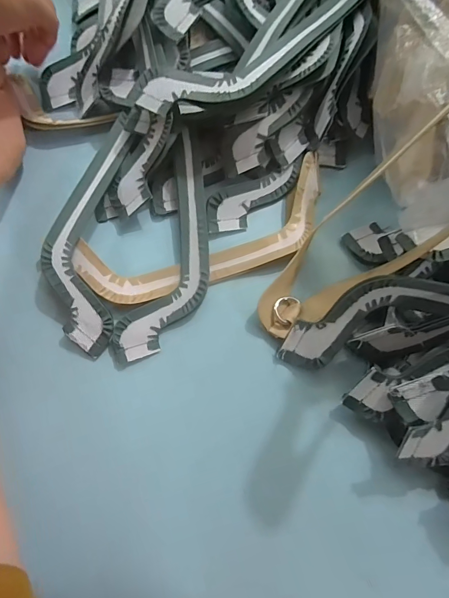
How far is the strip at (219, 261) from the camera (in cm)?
30.2
